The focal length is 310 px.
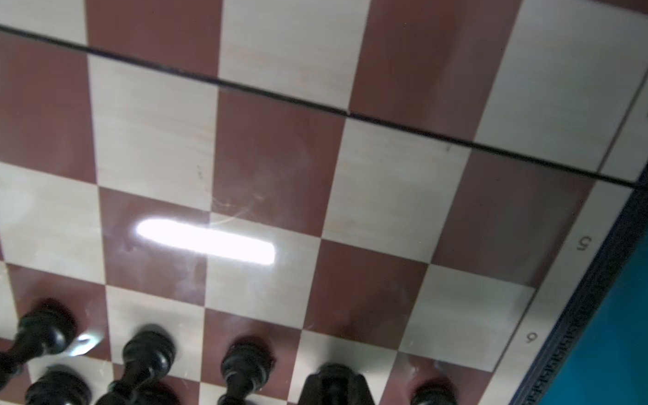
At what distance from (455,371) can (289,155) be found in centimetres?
8.2

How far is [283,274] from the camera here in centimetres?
9.1

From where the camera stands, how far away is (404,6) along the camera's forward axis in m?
0.07

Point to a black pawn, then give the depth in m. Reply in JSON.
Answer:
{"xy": [333, 396], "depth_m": 0.093}

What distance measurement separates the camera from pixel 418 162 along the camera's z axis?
0.08m

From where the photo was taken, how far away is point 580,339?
10.0cm

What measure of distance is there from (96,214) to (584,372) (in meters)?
0.16

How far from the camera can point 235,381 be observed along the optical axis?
0.308 feet

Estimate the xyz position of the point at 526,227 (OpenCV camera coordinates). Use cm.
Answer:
(5.4, 0.6, 8.0)

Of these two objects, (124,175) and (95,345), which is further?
(95,345)

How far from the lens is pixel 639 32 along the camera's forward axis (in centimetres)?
6.5

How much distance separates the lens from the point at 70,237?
9.3cm

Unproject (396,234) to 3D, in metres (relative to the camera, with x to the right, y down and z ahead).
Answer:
(0.020, 0.008, 0.084)

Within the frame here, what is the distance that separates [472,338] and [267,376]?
6.6 cm

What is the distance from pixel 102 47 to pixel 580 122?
0.370ft

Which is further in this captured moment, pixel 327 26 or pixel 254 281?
pixel 254 281

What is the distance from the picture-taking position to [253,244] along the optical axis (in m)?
0.09
